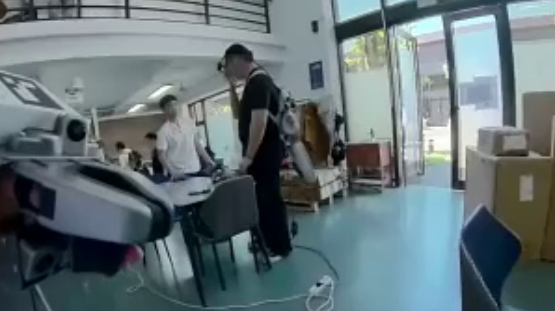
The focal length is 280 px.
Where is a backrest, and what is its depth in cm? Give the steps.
Position in the image: (231, 209)
Endpoints: (197, 214), (255, 203)
Size in pixels = sqrt((255 - 197)^2 + (214 - 203)^2) = 59 px
Actual size: about 42.6 cm
Depth = focal length * actual size / size in pixels = 280 * 42.6 / 59 = 202.2 cm
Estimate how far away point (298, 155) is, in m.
2.362
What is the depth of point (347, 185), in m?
4.631
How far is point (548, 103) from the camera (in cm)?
202.2
